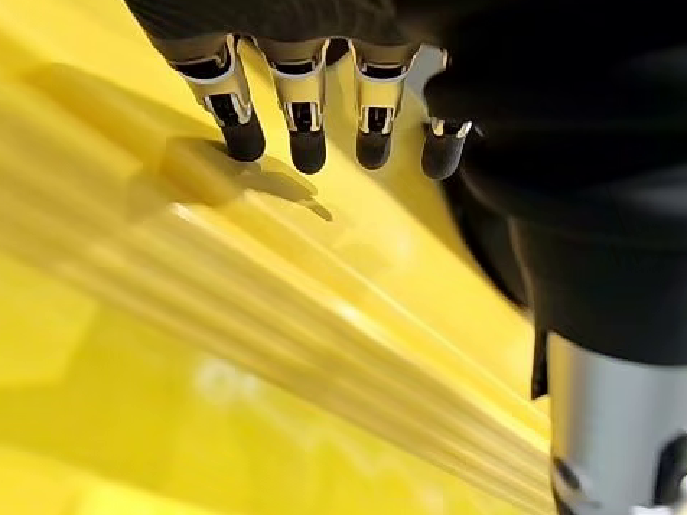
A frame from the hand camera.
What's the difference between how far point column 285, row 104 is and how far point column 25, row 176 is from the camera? Roughly 5.4 cm
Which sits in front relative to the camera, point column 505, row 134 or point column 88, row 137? Point column 505, row 134
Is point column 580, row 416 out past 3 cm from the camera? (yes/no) Yes
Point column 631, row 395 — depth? Roughly 6.6 cm
